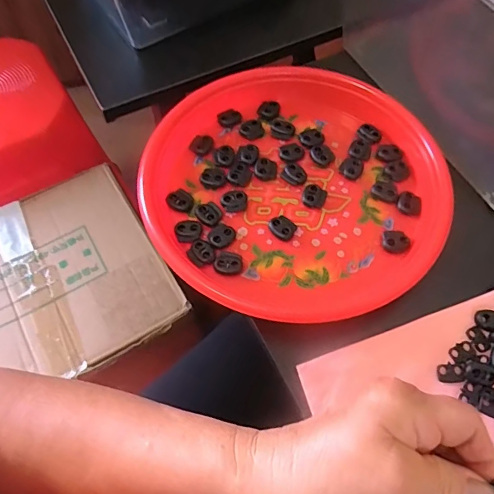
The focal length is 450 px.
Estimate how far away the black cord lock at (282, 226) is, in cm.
35.2
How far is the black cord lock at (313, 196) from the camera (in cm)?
36.6
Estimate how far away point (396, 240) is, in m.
0.343
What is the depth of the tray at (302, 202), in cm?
36.5
